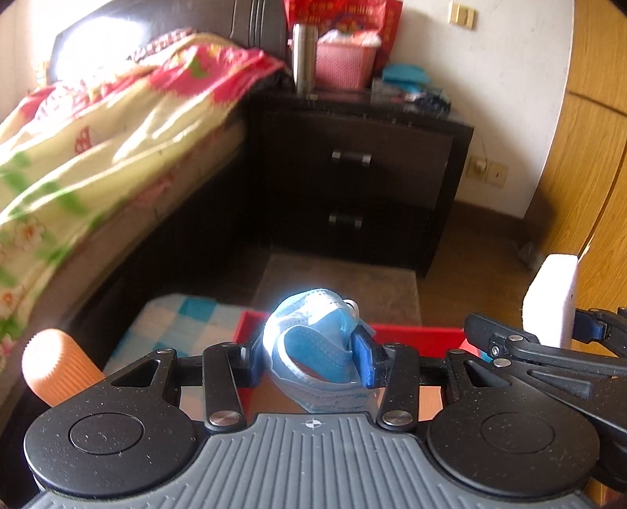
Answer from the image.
### Which one is less deep in the scene, point (234, 307) or point (171, 344)?
point (171, 344)

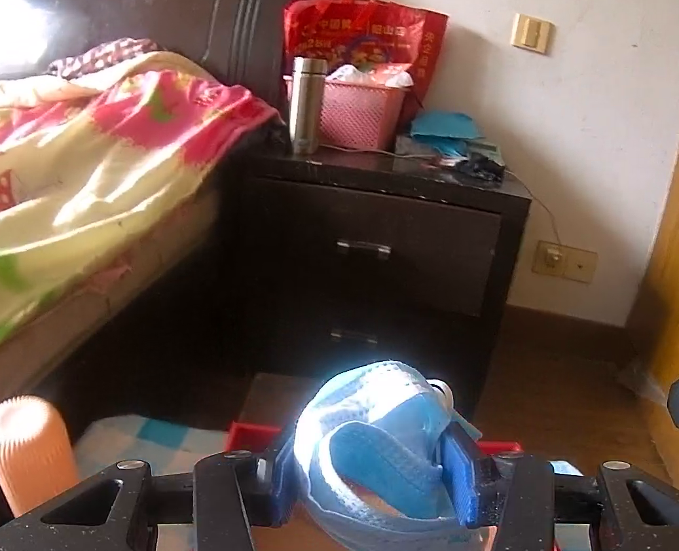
### Which one is less deep in the scene, point (639, 343) or point (628, 455)?
point (628, 455)

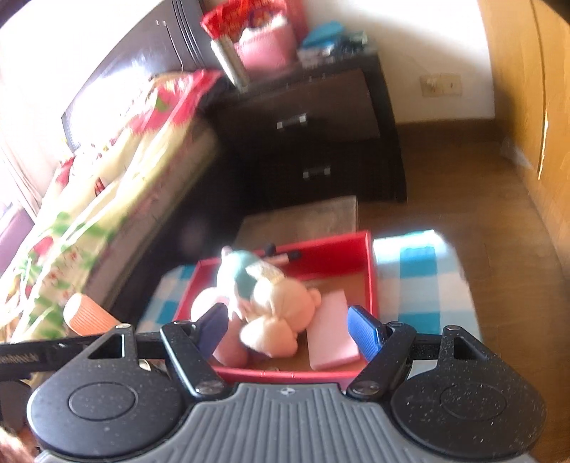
### Which one is less deep in the scene, point (356, 90) or point (271, 72)?
point (356, 90)

